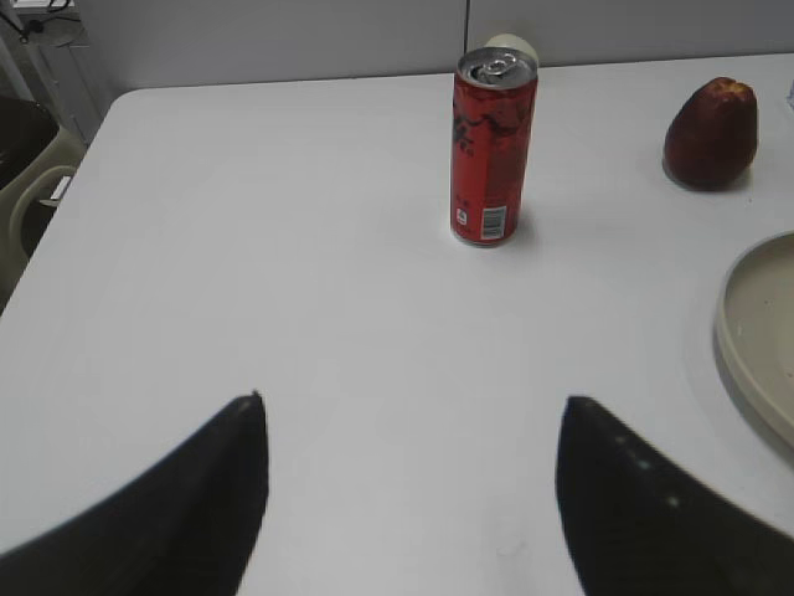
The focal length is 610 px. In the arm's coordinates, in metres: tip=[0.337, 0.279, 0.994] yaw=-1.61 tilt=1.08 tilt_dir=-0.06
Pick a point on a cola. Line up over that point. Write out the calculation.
Cola: pixel (491, 147)
Where the gripper would land: below the picture
Gap right in the picture ≈ 0.063 m
Gap up in the picture ≈ 0.296 m
Picture right, in the arm's axes = (cos(yaw), sin(yaw)) = (cos(-1.61), sin(-1.61)) = (-0.039, -0.999)
Picture up, in the arm's axes = (-sin(yaw), cos(yaw)) = (0.999, -0.039)
Move = gap right × picture right + gap up × picture up = 0.063 × (-0.039, -0.999) + 0.296 × (0.999, -0.039) = (0.293, -0.074) m
New position = tip + move = (0.337, 0.279) + (0.293, -0.074) = (0.630, 0.205) m
Length of the move = √(0.293² + (-0.074)²) = 0.302 m
Lined up before the move (within 0.02 m)? 0.302 ≥ 0.02, so no
